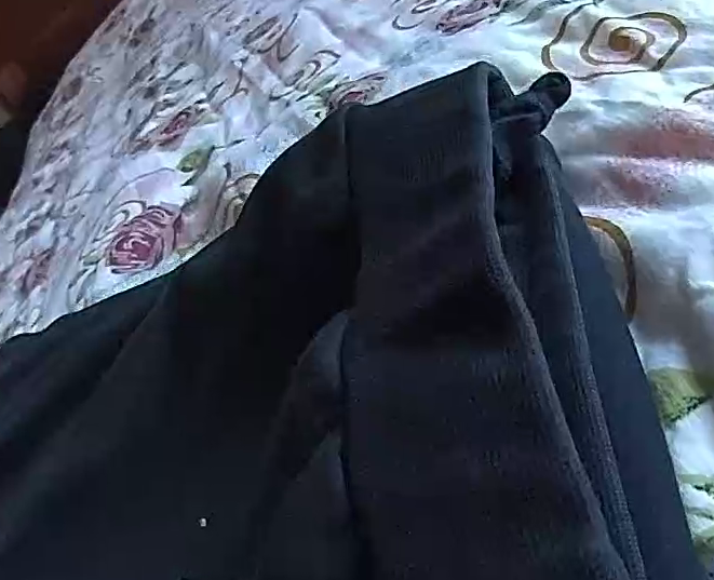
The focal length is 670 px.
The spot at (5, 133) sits 1.472 m from the camera.
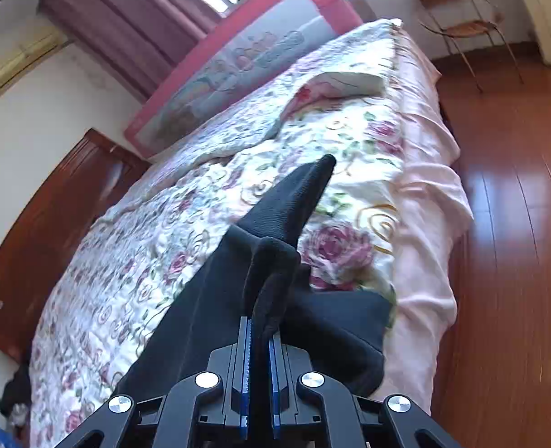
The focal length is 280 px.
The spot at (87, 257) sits 1.171 m from the camera.
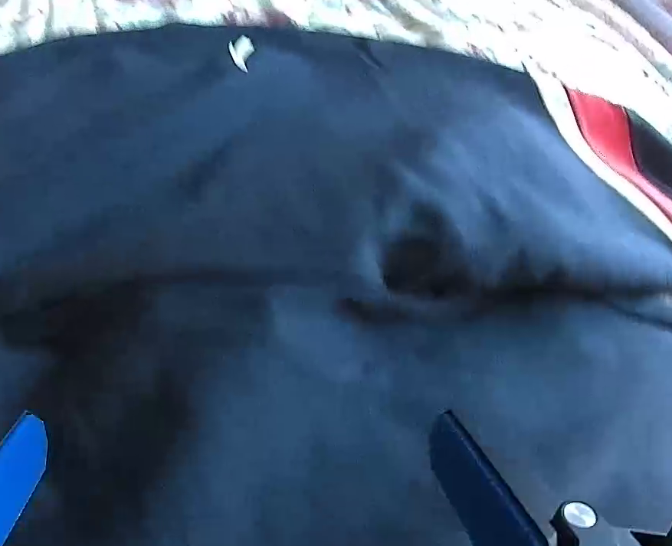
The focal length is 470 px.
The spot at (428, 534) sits 0.140 m from the camera.
